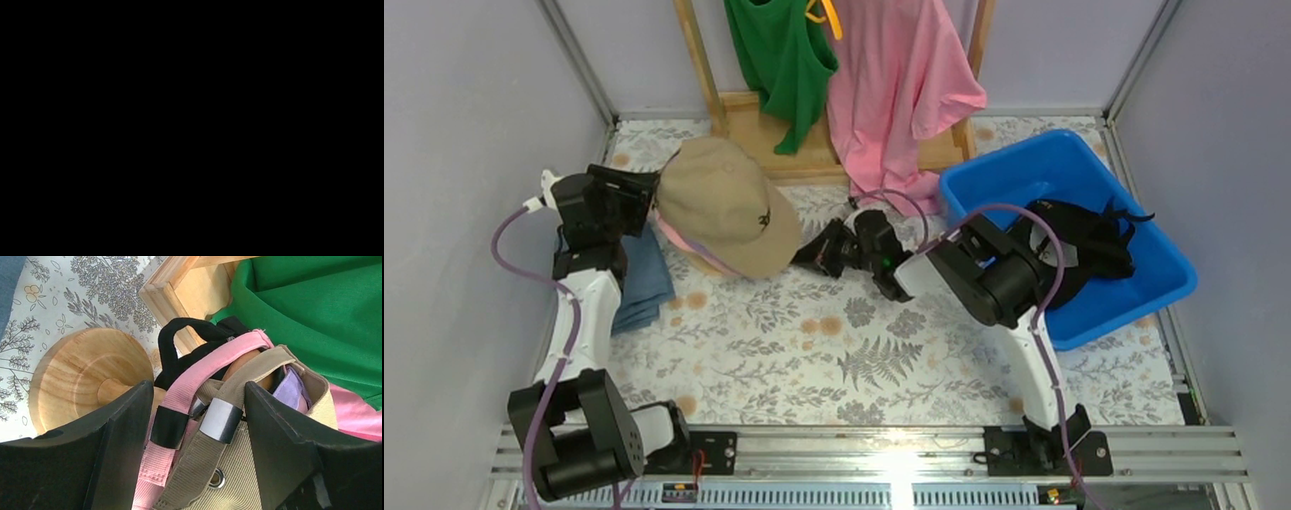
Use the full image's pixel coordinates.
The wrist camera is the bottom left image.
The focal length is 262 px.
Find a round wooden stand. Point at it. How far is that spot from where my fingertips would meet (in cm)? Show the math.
Where the fingertips would meet: at (196, 385), depth ≈ 14.9 cm
Round wooden stand: at (82, 377), depth ≈ 27.2 cm
Forward = object depth − fingertip depth = 27.2 − 14.9 = 12.3 cm
Right of the fingertips ≈ -12.4 cm
Down from the fingertips ≈ 0.7 cm
Straight-line distance = √(forward² + right² + down²) = √(12.3² + (-12.4)² + 0.7²) = 17.5 cm
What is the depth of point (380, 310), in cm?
35.2
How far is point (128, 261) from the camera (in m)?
0.348
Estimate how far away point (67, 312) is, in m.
0.286
